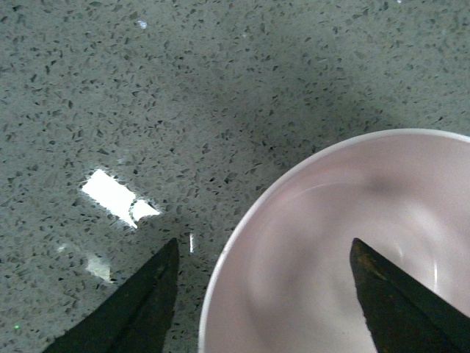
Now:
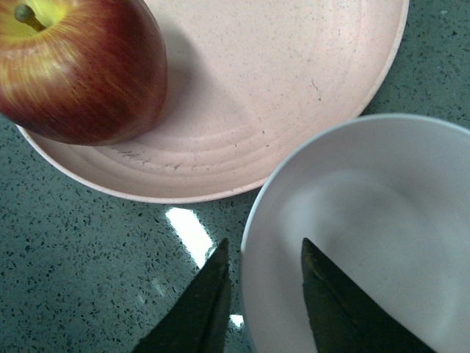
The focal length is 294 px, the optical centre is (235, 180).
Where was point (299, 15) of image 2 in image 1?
out of view
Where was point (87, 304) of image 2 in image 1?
out of view
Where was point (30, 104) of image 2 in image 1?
out of view
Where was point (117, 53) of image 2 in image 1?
out of view
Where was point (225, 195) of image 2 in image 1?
moved
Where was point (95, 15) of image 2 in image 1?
out of view
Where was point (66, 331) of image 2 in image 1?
out of view
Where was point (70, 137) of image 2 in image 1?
out of view
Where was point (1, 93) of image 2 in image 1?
out of view
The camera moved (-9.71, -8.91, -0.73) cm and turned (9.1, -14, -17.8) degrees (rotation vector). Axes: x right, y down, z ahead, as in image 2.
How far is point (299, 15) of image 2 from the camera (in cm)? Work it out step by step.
In image 1: out of view, so can't triangulate
Estimated depth ≈ 17.2 cm
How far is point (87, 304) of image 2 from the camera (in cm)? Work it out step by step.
In image 1: out of view, so can't triangulate
Estimated depth ≈ 16.2 cm
